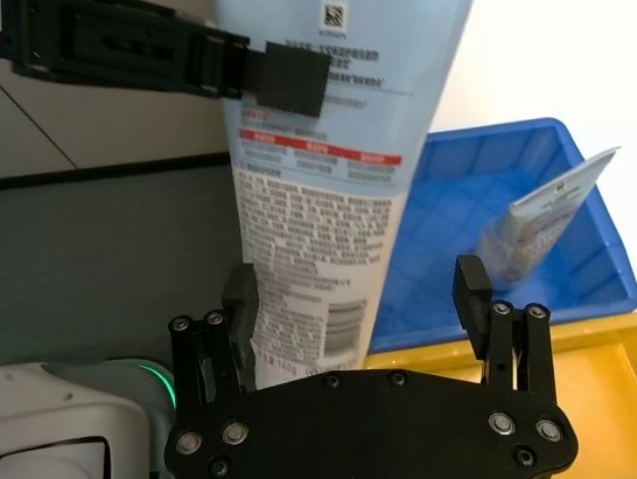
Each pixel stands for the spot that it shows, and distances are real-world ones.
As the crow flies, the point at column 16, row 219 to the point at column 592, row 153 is 153.1 cm.
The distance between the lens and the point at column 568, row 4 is 52.9 cm.
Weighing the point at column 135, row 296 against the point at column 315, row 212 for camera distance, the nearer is the point at column 315, row 212.
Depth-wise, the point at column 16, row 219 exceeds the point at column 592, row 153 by 95.8 cm.
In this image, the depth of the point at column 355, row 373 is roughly 12.5 cm.
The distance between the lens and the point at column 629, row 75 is 49.4 cm.
